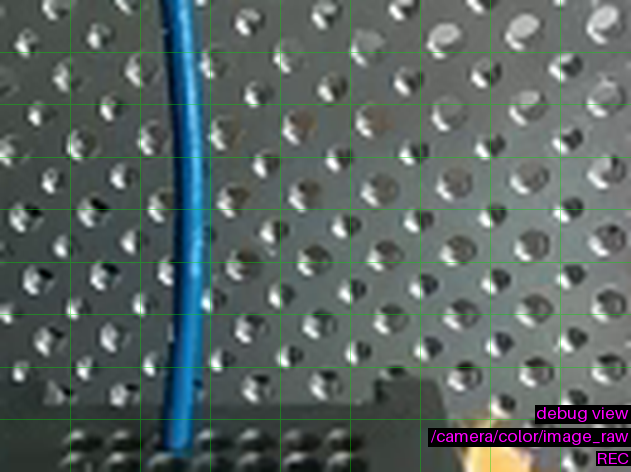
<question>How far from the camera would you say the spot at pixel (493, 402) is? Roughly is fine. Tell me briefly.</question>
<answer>It's about 43 centimetres away.</answer>
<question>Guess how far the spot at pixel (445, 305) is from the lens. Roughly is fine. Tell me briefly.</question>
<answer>Somewhere near 41 centimetres.</answer>
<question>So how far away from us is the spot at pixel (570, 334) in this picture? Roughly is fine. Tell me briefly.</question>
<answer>The spot at pixel (570, 334) sits about 42 centimetres away.</answer>
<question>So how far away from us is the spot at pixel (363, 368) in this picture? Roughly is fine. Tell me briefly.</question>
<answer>Around 42 centimetres.</answer>
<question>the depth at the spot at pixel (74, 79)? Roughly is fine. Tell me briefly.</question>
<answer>39 centimetres, roughly.</answer>
